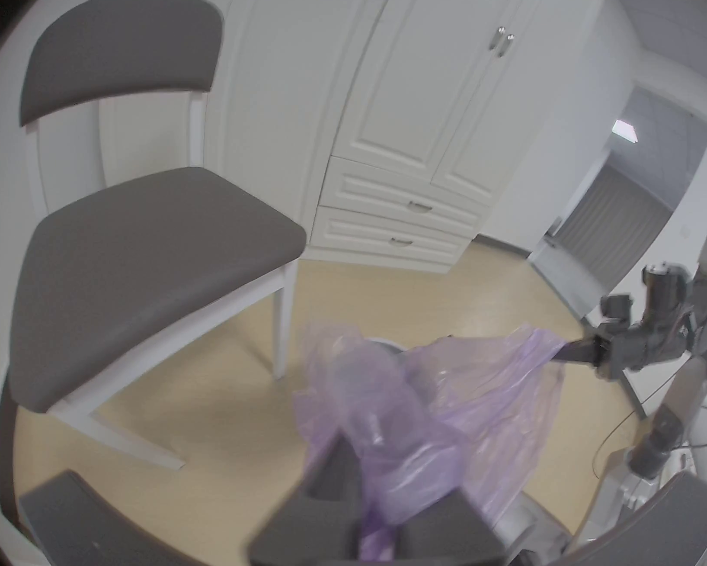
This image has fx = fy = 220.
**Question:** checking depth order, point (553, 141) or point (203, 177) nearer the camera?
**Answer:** point (203, 177)

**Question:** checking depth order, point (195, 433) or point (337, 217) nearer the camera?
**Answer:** point (195, 433)

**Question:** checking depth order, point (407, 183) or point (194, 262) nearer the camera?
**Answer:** point (194, 262)

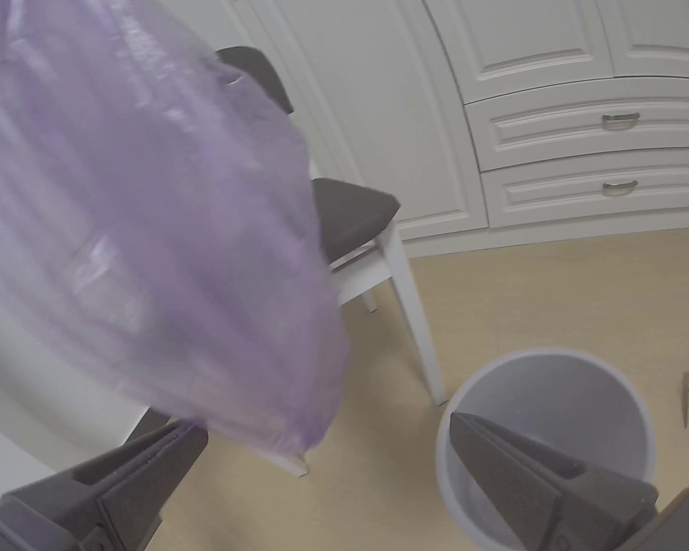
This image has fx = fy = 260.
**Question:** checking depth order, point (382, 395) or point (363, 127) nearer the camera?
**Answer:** point (382, 395)

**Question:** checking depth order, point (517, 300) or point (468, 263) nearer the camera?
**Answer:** point (517, 300)

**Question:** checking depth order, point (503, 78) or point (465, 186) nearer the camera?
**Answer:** point (503, 78)

